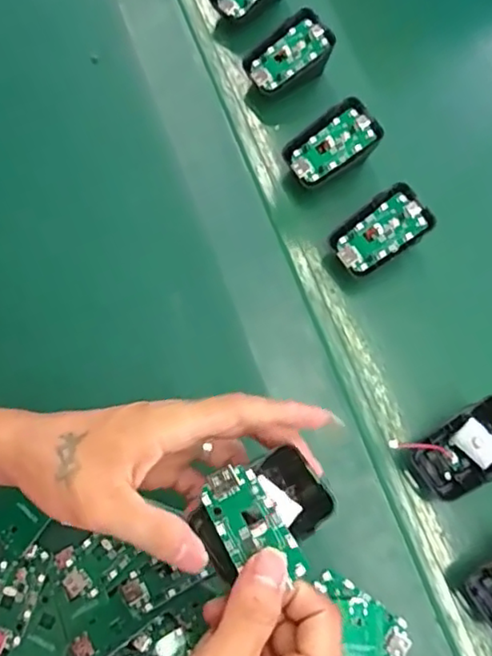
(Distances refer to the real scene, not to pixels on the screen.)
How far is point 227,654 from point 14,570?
18.9cm

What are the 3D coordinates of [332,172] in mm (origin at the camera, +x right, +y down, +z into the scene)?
(64, -117, 453)

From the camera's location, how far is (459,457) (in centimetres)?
40.4

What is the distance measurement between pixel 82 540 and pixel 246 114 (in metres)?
0.350

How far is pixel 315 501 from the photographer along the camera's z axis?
12.19 inches

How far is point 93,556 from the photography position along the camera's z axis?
0.373 metres

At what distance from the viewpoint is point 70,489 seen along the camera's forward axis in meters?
0.278

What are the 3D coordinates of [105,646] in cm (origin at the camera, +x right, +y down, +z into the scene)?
(-8.3, 18.6, 34.2)

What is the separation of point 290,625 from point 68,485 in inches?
5.02

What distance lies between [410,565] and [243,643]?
0.163 meters

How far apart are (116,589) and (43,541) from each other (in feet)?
0.190

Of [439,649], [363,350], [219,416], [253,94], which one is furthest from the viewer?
[253,94]

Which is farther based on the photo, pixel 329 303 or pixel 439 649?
pixel 329 303

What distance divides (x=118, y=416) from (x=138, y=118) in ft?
1.148

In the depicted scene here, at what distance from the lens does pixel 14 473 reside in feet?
0.961

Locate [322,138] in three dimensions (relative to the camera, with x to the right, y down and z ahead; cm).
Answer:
(5.7, -14.5, 45.9)

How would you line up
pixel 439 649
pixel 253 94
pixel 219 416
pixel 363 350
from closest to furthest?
pixel 219 416 < pixel 439 649 < pixel 363 350 < pixel 253 94

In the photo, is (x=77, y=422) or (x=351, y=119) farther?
(x=351, y=119)

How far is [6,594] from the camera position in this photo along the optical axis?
37.0 cm

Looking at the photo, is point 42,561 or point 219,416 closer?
point 219,416

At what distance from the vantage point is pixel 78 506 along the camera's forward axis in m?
0.276

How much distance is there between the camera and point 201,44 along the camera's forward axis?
0.517 metres

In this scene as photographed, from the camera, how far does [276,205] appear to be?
482 mm
